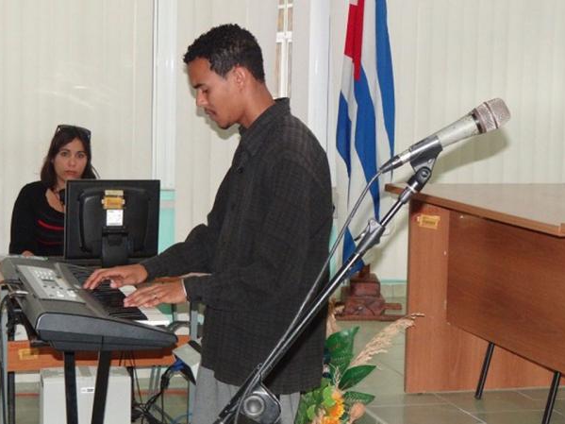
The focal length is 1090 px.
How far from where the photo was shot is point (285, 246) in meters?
2.22

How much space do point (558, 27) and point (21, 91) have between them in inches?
126

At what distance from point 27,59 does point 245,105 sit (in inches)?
108

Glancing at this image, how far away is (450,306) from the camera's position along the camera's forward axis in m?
4.46

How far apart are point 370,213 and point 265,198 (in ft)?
9.37

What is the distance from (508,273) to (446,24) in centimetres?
264

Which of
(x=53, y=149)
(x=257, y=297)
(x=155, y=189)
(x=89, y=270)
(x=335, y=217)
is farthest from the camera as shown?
(x=335, y=217)

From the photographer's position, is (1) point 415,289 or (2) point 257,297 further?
(1) point 415,289

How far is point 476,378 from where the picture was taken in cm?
463

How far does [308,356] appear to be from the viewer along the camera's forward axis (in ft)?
7.93

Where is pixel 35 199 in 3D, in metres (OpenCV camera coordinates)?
(-1.03, -0.05, 4.55)

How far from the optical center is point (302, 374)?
240 centimetres

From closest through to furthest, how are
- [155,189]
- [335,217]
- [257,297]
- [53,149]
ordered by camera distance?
[257,297] < [155,189] < [53,149] < [335,217]

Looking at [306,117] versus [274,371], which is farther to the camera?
[306,117]

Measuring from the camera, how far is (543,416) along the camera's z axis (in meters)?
4.04

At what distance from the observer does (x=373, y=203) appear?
503cm

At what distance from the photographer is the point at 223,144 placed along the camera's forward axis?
200 inches

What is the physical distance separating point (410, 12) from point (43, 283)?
400 cm

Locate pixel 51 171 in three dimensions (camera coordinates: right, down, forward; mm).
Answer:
(-973, -171, 4597)

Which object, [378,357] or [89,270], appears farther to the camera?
[378,357]

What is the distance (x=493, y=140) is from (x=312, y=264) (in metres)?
4.31

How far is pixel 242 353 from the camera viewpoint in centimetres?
236

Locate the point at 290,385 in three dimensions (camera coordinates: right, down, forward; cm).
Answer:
(2, 38, 239)
